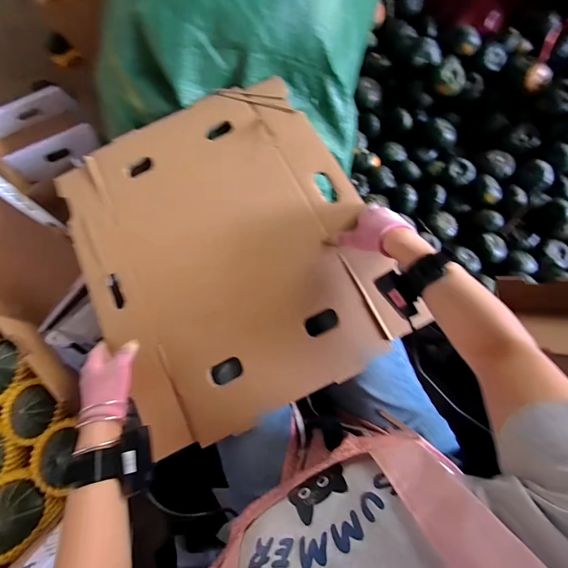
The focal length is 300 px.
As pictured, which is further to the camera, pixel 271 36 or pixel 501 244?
pixel 501 244

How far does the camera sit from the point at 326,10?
1.935 ft

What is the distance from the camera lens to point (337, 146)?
72.1 centimetres

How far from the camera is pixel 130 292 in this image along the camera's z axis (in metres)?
0.533

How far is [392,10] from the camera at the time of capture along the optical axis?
1026mm

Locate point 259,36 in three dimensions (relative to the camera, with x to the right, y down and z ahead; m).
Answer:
(-0.045, -0.462, 0.568)

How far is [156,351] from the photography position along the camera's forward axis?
0.498 m

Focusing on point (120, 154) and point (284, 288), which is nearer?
point (284, 288)

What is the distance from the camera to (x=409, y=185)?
0.920 m

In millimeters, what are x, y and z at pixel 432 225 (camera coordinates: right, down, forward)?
(450, -176, 923)

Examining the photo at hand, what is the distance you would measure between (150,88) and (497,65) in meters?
0.965

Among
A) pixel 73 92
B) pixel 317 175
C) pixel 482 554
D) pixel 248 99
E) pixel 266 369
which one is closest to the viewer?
pixel 482 554

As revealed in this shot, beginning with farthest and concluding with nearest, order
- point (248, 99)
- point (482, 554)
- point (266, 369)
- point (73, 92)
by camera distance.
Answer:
point (73, 92) → point (248, 99) → point (266, 369) → point (482, 554)

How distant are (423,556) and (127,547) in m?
0.334

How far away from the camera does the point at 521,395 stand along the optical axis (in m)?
0.273

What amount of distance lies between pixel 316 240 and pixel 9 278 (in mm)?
841

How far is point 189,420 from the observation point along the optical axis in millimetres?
468

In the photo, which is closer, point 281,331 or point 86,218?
point 281,331

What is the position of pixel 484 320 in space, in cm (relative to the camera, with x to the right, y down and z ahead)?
(21.4, 3.9, 32.4)

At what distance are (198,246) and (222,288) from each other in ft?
0.285

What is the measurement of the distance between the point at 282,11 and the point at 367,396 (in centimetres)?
69.5

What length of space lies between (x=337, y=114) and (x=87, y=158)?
535 millimetres

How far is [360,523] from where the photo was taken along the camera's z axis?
0.232 m
